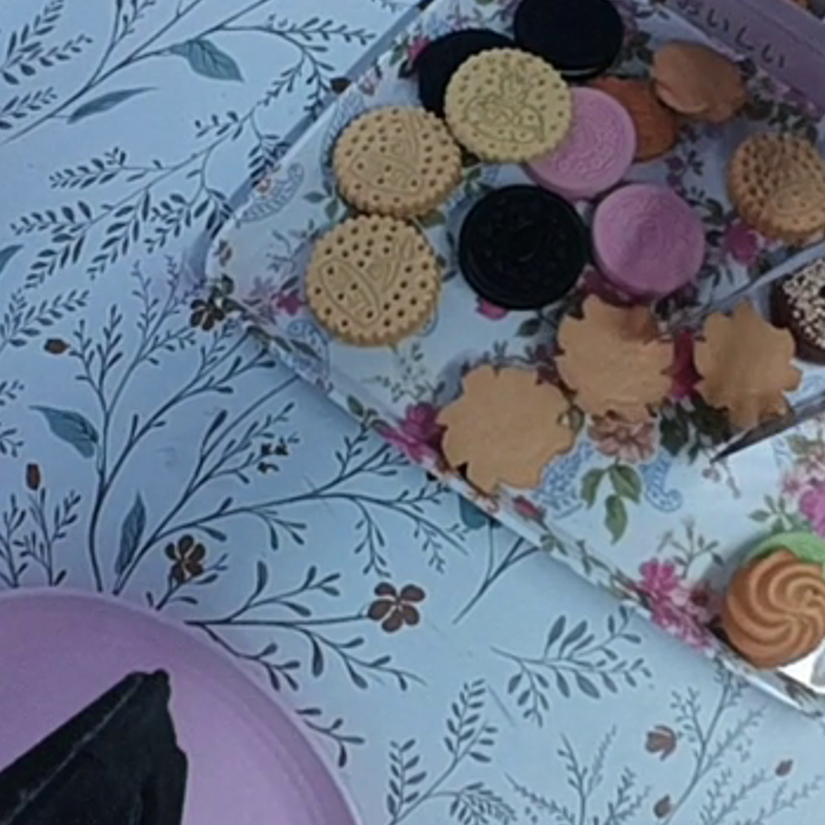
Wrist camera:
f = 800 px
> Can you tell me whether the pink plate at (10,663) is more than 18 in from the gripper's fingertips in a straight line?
no
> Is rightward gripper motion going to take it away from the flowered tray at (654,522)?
no
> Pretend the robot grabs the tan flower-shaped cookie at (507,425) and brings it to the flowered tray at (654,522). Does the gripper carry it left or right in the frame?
right
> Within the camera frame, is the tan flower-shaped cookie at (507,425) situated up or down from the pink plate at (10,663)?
up
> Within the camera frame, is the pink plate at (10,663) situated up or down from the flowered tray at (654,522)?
down
